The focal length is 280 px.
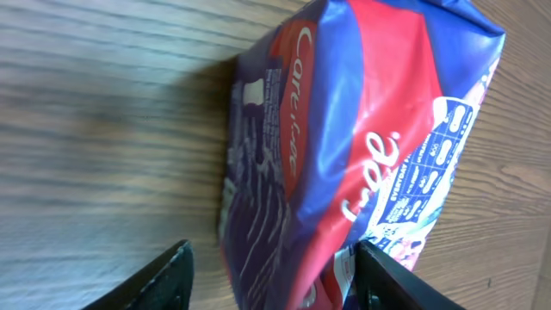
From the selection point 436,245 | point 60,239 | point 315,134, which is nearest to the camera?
point 315,134

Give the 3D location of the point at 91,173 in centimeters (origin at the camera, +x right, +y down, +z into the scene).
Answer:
(-9.2, 1.0, 14.1)

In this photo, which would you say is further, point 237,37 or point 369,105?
point 237,37

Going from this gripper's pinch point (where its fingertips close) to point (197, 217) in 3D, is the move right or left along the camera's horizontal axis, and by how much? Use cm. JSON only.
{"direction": "left", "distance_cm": 4.6}

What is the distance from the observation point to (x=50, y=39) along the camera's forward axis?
4.93 inches

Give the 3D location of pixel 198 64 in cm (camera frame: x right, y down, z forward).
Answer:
(-4.3, -5.1, 15.9)

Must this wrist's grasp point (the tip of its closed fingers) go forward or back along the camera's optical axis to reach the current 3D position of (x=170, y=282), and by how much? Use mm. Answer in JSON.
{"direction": "back", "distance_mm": 20}

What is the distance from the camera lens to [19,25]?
4.71 inches

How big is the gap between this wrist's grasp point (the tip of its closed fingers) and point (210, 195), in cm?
8.9

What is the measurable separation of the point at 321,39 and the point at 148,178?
123 mm

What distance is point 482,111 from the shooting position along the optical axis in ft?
1.068

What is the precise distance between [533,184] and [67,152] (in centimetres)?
59.6

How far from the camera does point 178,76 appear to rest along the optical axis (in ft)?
0.508

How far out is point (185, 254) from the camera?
8.7cm

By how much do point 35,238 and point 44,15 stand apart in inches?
4.08

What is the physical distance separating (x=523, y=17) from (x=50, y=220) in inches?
19.96

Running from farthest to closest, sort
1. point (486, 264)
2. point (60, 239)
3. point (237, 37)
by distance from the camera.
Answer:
point (486, 264) → point (237, 37) → point (60, 239)

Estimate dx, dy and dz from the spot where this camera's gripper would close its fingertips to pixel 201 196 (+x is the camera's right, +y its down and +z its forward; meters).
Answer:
(-0.044, -0.008, 0.077)

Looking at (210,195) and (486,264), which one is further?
(486,264)

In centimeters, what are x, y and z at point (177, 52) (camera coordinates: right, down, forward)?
(-5.2, -5.6, 15.3)

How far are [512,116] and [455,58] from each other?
1.253 feet

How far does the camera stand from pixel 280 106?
0.309 ft

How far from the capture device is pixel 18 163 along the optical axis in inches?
4.96

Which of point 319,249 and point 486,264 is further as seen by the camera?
point 486,264

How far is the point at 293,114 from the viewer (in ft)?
0.277

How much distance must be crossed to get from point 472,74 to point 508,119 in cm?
36.3

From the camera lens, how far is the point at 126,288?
2.46 inches
